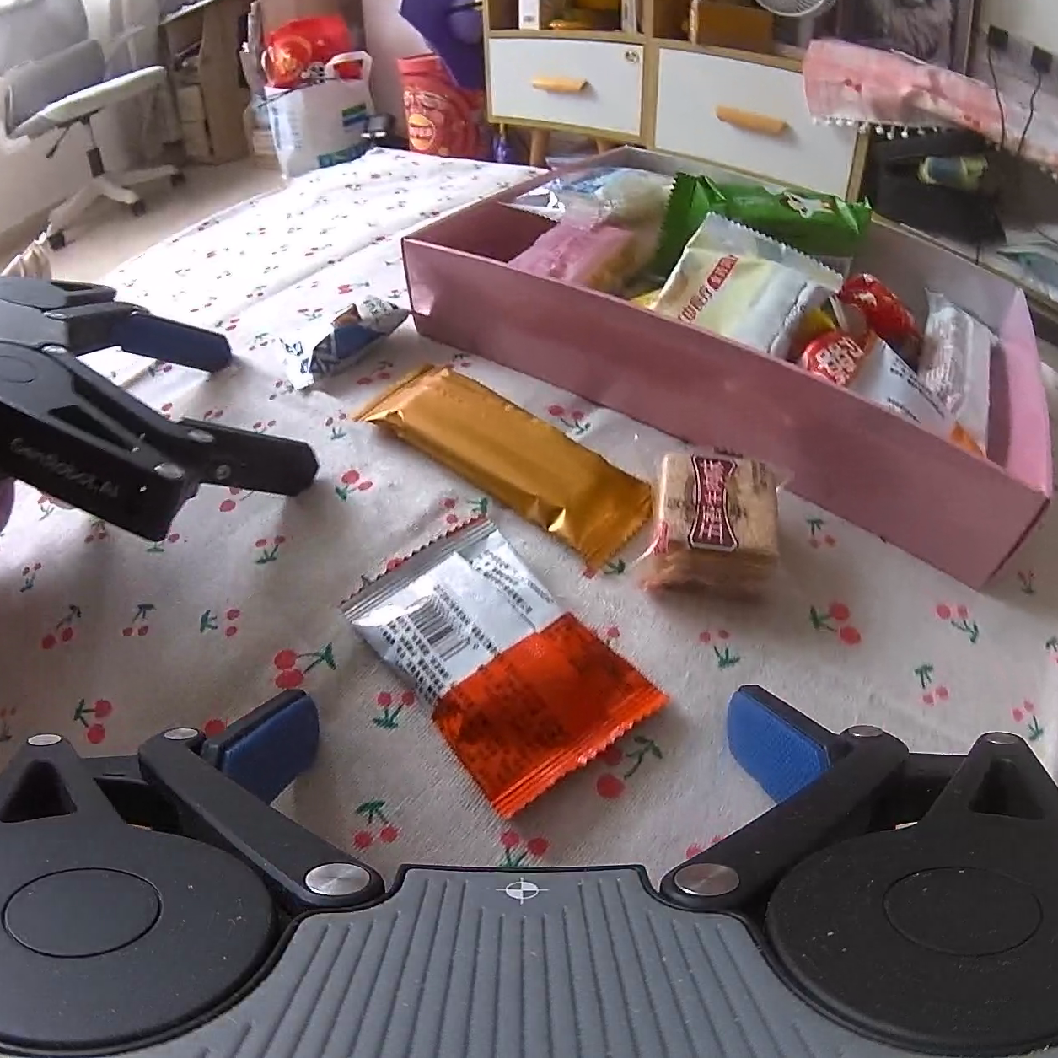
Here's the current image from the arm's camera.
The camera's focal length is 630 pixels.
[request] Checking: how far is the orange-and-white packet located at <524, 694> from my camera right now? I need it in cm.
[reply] About 14.2 centimetres.
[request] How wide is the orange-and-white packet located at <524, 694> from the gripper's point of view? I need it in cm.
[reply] About 4.1 centimetres.
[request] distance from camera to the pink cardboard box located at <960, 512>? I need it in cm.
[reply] About 15.9 centimetres.
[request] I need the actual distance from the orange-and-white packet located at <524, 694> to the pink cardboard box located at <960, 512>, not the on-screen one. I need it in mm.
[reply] About 142 millimetres.
